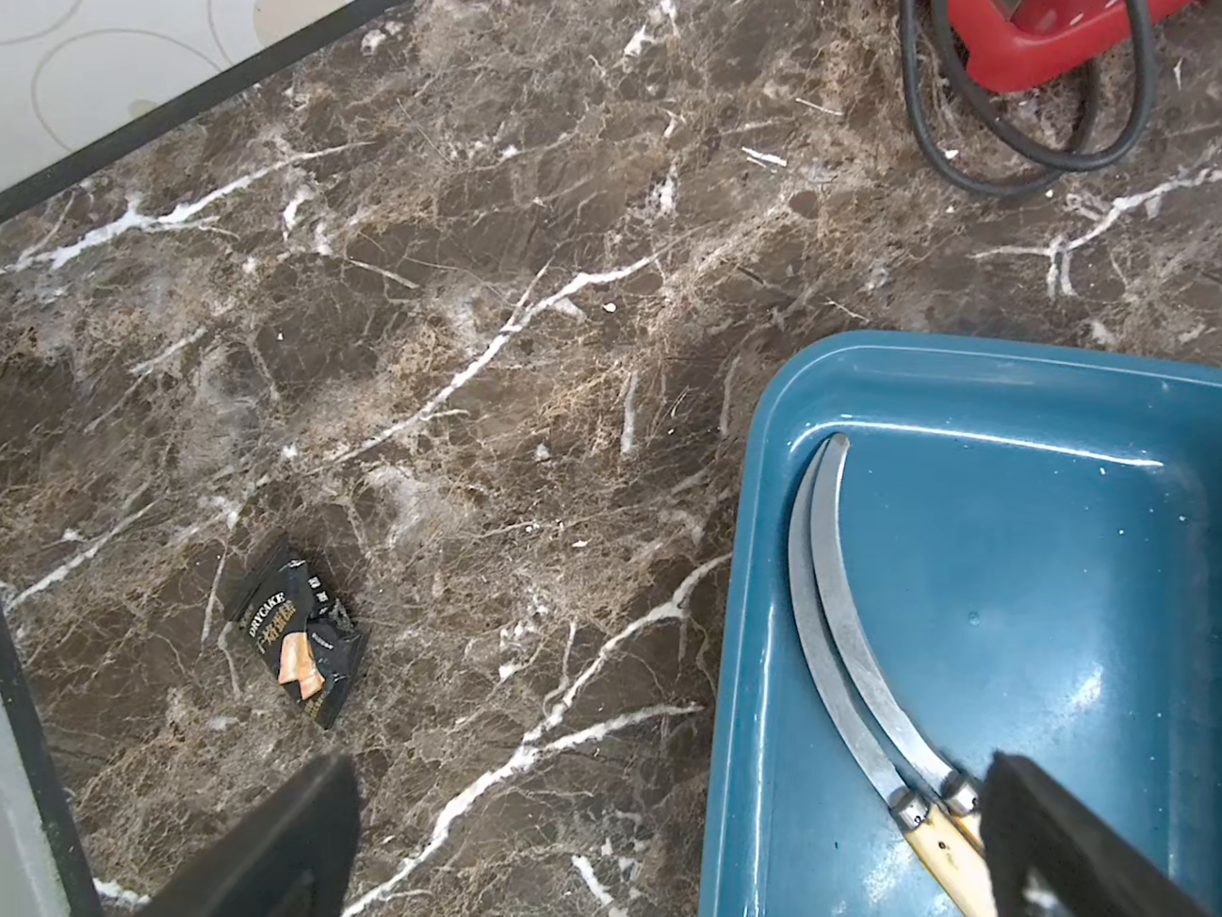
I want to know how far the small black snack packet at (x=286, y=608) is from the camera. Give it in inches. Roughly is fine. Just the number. 12
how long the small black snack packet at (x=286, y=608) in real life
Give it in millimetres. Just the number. 79
